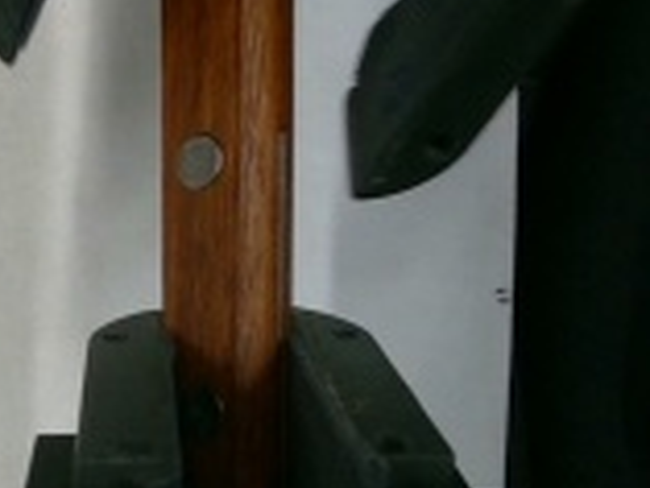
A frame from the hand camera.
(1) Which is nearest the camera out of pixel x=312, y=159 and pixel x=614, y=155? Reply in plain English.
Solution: Pretty sure it's pixel x=312, y=159.
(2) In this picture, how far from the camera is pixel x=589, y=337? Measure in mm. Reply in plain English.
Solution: Its depth is about 210 mm.
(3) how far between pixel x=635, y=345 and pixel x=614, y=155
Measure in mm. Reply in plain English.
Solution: Estimated: 43 mm.
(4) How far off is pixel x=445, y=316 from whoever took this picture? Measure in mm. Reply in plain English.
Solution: About 159 mm.
